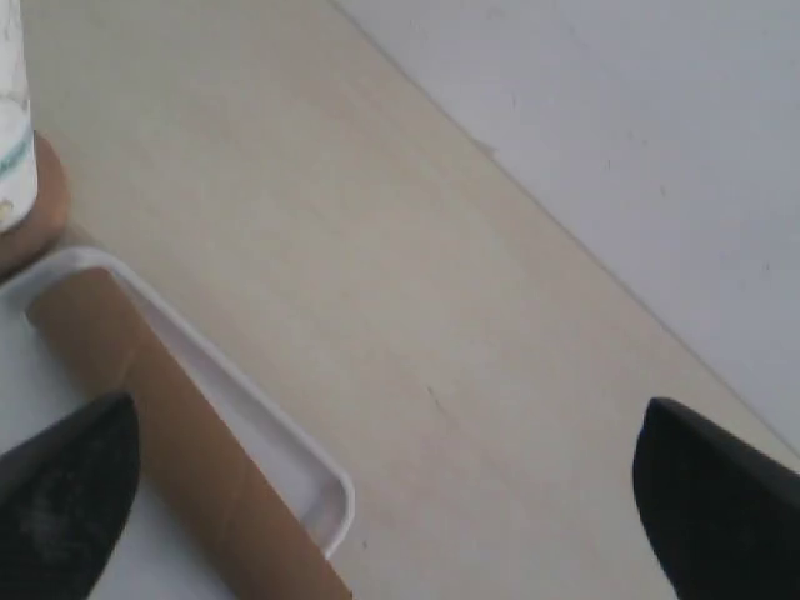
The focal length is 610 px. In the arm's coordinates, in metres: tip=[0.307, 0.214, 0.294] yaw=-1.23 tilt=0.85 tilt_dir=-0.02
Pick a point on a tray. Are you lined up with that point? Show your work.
Tray: at (156, 561)
Spot straight below the gripper: (206, 509)
Offset right in the image: about -0.017 m
Offset up in the image: about -0.025 m
Image right, in the arm's axes = (cos(yaw), sin(yaw)) = (cos(-1.23), sin(-1.23)) = (0.334, -0.942)
Image up, in the arm's axes = (-sin(yaw), cos(yaw)) = (0.942, 0.334)
Move = offset right * image right + offset up * image up = -0.017 * (0.334, -0.942) + (-0.025) * (0.942, 0.334) = (-0.029, 0.008) m
Target = tip + move = (0.307, 0.214) + (-0.029, 0.008) = (0.278, 0.222) m
Distance to move = sqrt((-0.029)^2 + 0.008^2) = 0.030 m
Lined up (within 0.02 m)? 0.030 >= 0.02, so no
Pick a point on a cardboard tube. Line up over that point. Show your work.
Cardboard tube: at (204, 474)
Spot straight below the gripper: (206, 509)
Offset right in the image: about -0.004 m
Offset up in the image: about 0.018 m
Image right, in the arm's axes = (cos(yaw), sin(yaw)) = (cos(-1.23), sin(-1.23)) = (0.334, -0.942)
Image up, in the arm's axes = (-sin(yaw), cos(yaw)) = (0.942, 0.334)
Move = offset right * image right + offset up * image up = -0.004 * (0.334, -0.942) + 0.018 * (0.942, 0.334) = (0.016, 0.010) m
Target = tip + move = (0.307, 0.214) + (0.016, 0.010) = (0.323, 0.224) m
Distance to move = sqrt(0.016^2 + 0.010^2) = 0.019 m
Lined up to begin with (within 0.02 m)? 0.019 < 0.02, so yes
